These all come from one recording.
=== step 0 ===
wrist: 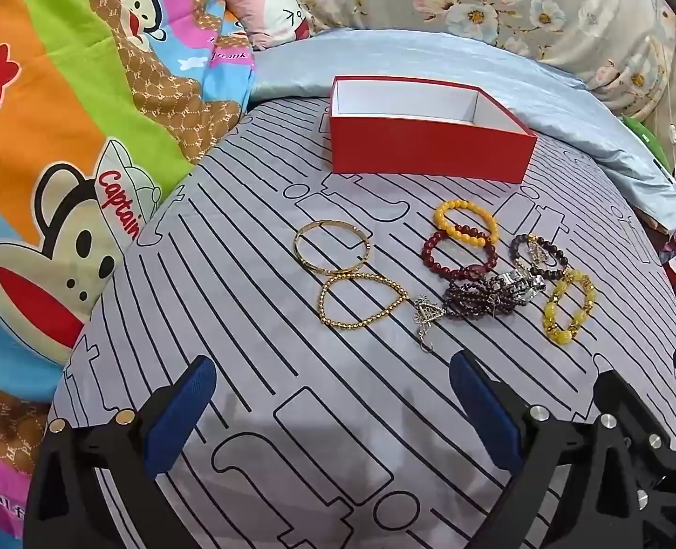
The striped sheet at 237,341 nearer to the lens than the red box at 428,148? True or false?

True

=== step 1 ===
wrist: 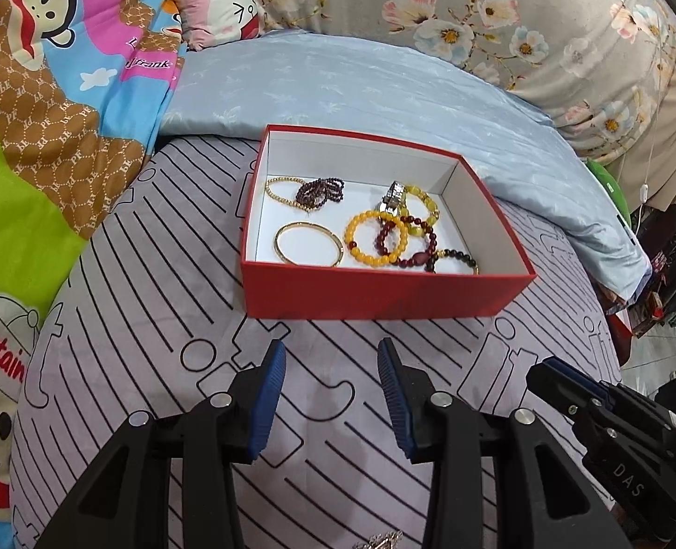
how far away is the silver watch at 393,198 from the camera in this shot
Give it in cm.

About 27.8 centimetres

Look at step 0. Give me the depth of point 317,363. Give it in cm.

About 17.2 centimetres

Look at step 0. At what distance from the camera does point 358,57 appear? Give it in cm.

About 53.0 centimetres

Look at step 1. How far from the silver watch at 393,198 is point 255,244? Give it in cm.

About 14.4 centimetres

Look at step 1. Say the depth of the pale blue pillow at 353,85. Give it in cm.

About 45.8 centimetres

